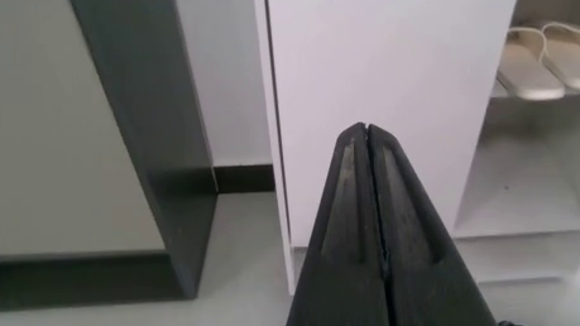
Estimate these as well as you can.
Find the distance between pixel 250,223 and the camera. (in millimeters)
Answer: About 859 mm
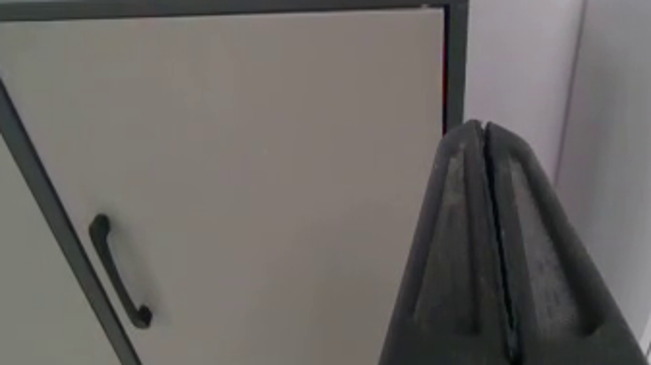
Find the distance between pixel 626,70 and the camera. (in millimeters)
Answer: About 502 mm
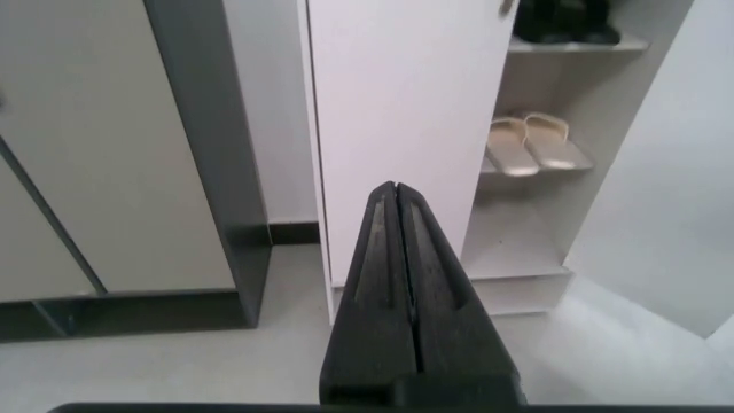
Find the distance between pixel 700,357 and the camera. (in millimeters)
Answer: About 795 mm
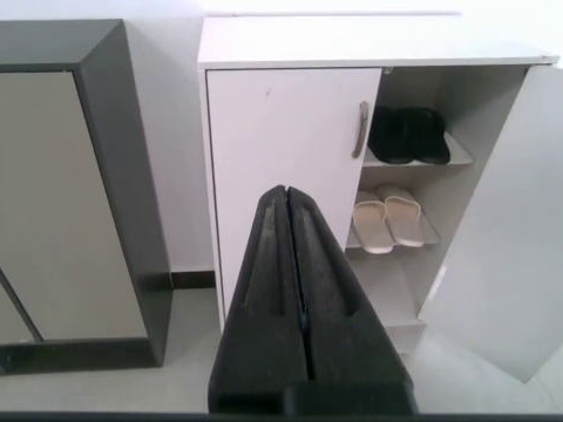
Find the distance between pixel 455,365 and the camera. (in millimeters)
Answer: About 1060 mm
